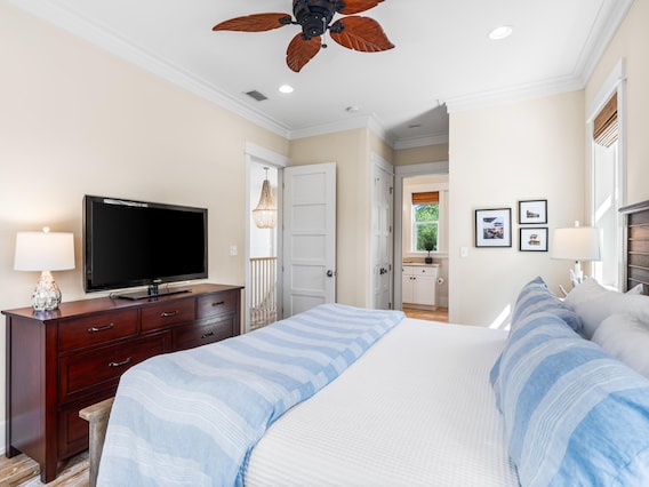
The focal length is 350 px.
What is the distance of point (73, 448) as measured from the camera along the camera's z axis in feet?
6.29

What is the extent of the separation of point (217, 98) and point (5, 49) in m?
1.75

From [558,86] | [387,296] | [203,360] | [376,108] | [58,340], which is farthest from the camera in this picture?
[387,296]

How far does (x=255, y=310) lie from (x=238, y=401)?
4547mm

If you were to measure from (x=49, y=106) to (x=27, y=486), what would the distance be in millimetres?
2248

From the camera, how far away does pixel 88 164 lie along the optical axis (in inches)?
96.9

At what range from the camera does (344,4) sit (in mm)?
1936

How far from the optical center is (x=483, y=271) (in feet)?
12.2

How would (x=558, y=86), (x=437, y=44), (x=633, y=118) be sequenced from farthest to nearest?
1. (x=558, y=86)
2. (x=437, y=44)
3. (x=633, y=118)

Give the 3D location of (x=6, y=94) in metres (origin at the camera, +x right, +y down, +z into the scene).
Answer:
(-1.94, -0.91, 2.04)

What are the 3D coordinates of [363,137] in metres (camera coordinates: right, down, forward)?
(0.47, -1.29, 4.29)

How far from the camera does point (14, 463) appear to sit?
6.32 feet

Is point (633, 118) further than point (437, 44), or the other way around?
point (437, 44)

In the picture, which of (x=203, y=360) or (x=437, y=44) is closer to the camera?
(x=203, y=360)

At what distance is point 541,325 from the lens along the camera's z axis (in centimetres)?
132

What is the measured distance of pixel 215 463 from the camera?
1.02 meters

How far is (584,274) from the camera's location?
129 inches

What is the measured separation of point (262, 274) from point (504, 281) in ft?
11.9

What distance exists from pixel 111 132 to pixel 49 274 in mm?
1193

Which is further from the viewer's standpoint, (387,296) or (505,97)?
(387,296)

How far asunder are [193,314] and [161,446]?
5.30 feet

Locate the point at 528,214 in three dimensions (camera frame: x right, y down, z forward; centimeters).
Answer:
(201, -29, 353)

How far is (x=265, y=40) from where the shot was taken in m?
2.68
